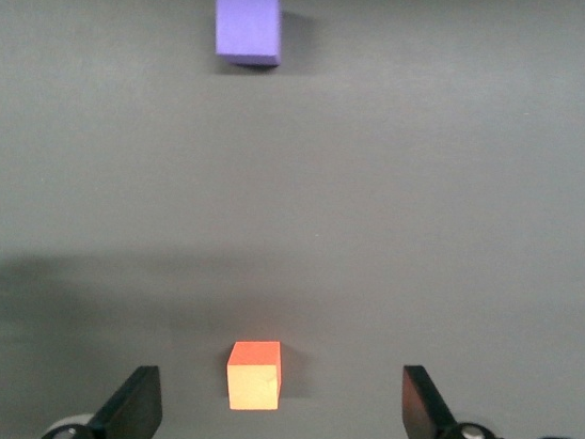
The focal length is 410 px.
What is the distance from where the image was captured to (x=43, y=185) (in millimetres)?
527

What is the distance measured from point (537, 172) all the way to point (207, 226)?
1.358ft

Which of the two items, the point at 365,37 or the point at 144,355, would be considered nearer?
the point at 365,37

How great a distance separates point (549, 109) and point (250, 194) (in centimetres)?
37.2

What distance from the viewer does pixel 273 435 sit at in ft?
1.917

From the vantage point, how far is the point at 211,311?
551 millimetres

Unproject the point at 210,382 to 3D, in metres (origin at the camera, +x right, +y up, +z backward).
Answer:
(-0.115, -0.229, -0.572)

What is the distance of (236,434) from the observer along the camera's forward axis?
58.7 centimetres

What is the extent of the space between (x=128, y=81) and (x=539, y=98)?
0.486 metres

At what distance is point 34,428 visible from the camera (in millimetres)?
599

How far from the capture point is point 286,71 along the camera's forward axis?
0.489 metres

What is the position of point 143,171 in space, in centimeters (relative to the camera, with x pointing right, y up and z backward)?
(-18.5, 5.9, -51.8)

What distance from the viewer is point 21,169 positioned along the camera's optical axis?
524mm

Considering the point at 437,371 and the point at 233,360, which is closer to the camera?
the point at 233,360

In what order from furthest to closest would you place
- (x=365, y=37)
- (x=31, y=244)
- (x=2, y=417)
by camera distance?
(x=2, y=417), (x=31, y=244), (x=365, y=37)

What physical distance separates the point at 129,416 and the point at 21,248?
521mm

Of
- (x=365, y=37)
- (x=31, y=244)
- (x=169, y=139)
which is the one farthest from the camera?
(x=31, y=244)

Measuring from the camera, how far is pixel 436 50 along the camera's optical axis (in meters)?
0.477

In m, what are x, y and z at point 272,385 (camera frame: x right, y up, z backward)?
(-0.024, -0.205, -0.503)

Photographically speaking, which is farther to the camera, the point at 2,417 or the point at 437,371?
the point at 2,417

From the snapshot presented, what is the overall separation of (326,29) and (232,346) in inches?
16.43

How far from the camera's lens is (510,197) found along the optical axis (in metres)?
0.505

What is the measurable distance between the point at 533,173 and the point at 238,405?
0.464 meters
